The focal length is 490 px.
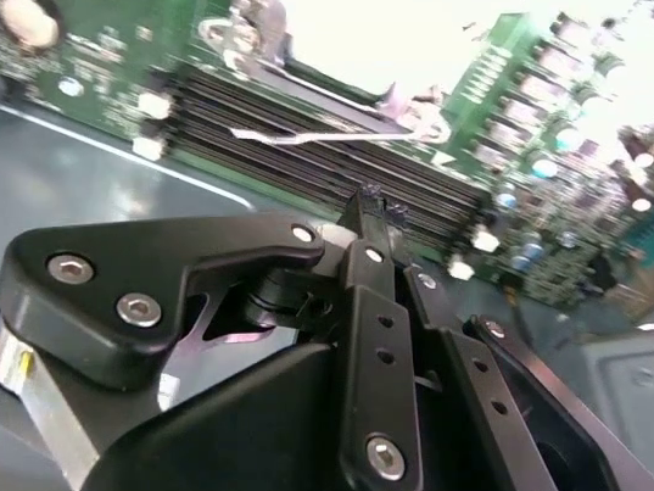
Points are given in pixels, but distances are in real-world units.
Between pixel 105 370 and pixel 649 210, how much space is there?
21.9 centimetres

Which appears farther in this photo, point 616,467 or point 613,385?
point 613,385

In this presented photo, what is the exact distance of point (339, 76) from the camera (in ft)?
0.586

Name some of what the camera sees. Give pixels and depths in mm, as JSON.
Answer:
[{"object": "thin silver locking lever", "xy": [312, 139], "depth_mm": 205}, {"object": "cpu", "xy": [347, 12], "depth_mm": 164}]

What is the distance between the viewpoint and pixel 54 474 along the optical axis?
120 millimetres

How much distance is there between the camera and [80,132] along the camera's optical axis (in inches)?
8.38

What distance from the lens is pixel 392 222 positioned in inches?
5.81

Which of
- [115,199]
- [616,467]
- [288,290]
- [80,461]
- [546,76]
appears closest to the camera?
[80,461]

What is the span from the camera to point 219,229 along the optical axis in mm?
99

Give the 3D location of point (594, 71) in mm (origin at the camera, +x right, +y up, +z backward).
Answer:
(97, 63, -173)

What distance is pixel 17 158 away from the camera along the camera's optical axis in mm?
192

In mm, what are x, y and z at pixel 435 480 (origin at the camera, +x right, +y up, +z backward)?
(16, -35, -71)

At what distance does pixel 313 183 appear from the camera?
21.9 cm

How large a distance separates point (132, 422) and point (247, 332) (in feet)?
0.139

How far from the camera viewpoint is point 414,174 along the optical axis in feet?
0.678

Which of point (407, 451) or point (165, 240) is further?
point (165, 240)

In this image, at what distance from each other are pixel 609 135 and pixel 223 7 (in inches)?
6.11

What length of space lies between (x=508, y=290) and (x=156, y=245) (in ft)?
0.666
